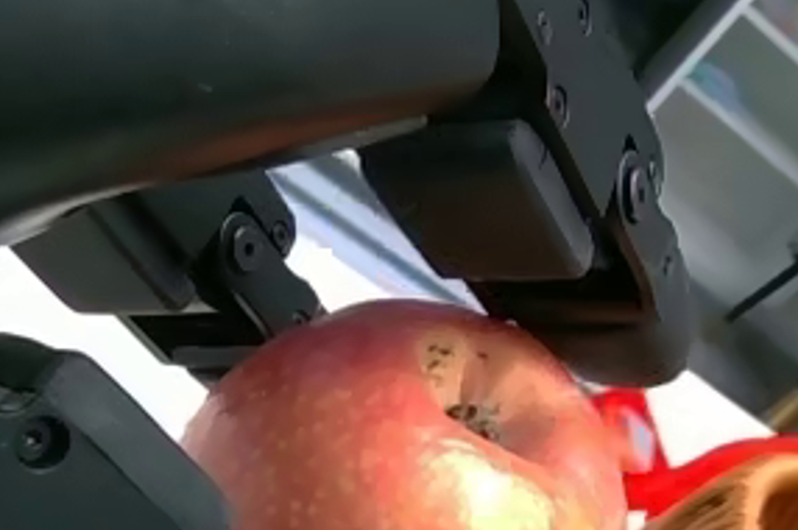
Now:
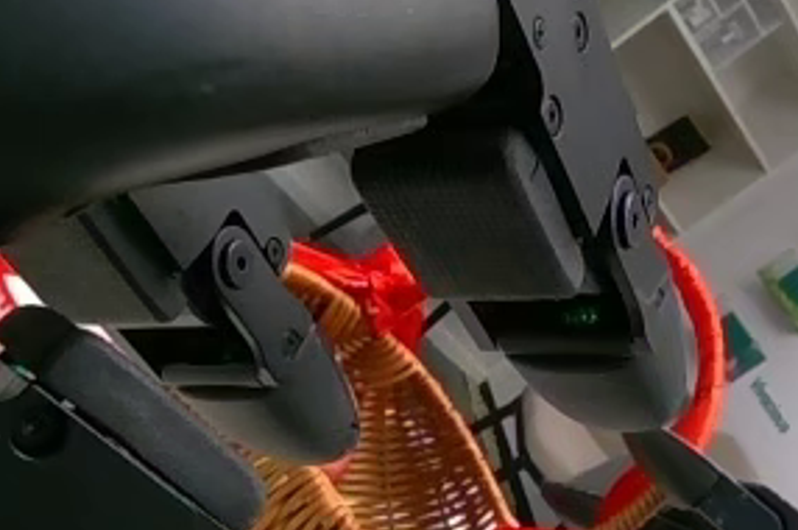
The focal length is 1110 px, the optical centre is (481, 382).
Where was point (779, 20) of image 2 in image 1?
out of view
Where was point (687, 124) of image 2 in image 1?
out of view
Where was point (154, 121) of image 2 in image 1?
on the gripper
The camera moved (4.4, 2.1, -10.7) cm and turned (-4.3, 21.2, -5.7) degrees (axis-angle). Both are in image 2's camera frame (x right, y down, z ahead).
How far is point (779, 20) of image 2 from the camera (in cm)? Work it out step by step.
Same point in image 1: out of view, so can't triangulate
Estimated depth ≈ 386.0 cm
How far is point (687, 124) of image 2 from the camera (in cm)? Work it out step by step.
Same point in image 1: out of view, so can't triangulate
Estimated depth ≈ 418.0 cm
